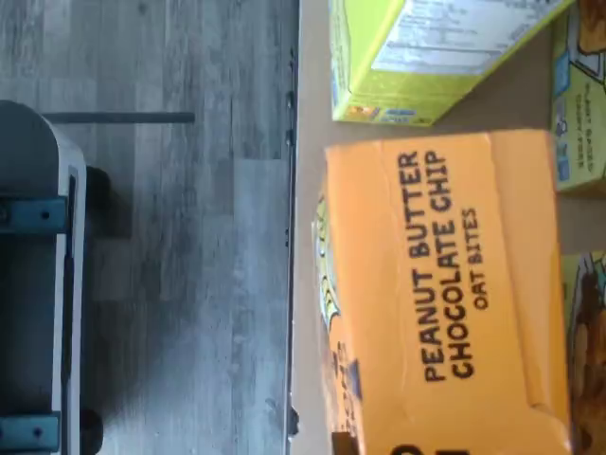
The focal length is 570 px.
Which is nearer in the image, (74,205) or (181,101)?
(74,205)

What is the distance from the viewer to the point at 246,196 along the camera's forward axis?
1.01 metres

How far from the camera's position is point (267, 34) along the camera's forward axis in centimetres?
103.6

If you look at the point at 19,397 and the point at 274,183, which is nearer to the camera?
the point at 19,397

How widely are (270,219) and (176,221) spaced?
163 millimetres

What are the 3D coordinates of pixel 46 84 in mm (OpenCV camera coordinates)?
(-464, -268, 1009)

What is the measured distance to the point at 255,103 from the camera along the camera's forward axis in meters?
1.02

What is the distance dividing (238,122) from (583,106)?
81.8 centimetres

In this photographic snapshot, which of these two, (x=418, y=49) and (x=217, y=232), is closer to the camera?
(x=418, y=49)

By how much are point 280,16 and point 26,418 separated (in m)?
0.77

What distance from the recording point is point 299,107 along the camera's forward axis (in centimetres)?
27.9

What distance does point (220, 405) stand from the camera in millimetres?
969

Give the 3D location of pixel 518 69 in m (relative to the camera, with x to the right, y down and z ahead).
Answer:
(0.103, -0.083, 0.285)

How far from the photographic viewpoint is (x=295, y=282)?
0.892ft

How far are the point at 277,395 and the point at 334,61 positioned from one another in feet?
2.62

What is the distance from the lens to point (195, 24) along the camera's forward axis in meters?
1.03

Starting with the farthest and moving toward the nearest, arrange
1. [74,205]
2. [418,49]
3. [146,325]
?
[146,325] → [74,205] → [418,49]

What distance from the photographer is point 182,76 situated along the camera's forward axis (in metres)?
1.02

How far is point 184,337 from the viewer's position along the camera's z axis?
97.8 centimetres

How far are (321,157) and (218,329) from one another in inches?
29.53

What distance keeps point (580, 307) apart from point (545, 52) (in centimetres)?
12.8

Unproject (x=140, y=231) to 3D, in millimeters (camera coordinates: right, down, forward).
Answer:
(-296, -11, 992)

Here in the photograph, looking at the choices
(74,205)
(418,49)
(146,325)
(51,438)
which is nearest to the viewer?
(418,49)
